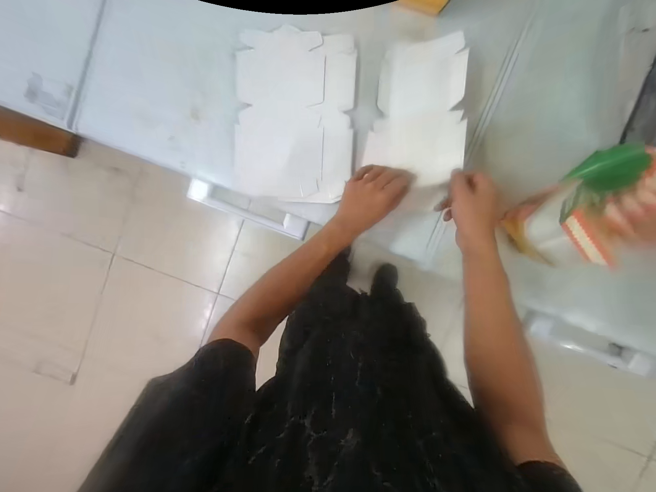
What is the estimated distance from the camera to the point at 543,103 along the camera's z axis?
0.552m

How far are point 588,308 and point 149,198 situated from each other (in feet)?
6.073

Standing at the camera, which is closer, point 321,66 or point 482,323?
point 482,323

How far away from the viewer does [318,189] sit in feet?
1.907

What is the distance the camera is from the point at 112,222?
1.519m

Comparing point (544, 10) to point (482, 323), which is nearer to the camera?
point (482, 323)

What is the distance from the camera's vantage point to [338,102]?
1.825 ft

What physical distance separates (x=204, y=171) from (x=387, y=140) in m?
0.395

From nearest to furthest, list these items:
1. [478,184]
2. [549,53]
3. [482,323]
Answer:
[482,323] < [478,184] < [549,53]

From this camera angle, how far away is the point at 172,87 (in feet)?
1.878

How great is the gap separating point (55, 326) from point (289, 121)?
2.053 metres

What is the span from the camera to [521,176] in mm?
557

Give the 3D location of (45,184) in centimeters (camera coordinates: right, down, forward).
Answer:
(-149.3, -32.3, 145.8)

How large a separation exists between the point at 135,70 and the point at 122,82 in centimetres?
3.8

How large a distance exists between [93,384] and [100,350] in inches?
13.18

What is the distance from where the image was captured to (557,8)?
1.702 ft

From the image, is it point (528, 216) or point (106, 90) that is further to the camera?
point (106, 90)

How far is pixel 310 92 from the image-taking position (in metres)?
0.558

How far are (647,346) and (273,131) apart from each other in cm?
88.6

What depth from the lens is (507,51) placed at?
55.2cm

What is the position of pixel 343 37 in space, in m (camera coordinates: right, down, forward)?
(0.031, -0.410, 0.541)

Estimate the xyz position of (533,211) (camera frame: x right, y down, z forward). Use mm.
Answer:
(357, -60, 479)

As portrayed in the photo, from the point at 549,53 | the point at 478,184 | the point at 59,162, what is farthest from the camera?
the point at 59,162
